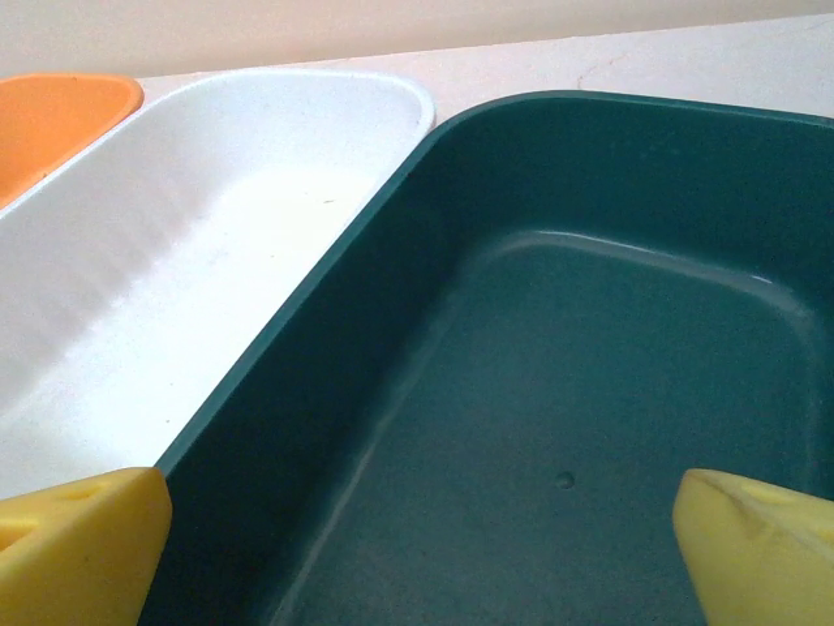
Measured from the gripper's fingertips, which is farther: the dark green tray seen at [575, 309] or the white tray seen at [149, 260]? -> The white tray
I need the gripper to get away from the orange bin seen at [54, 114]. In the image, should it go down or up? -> Down
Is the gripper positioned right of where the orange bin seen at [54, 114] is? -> Yes
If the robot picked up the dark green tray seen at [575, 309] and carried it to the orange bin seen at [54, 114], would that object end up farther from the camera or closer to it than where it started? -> Farther
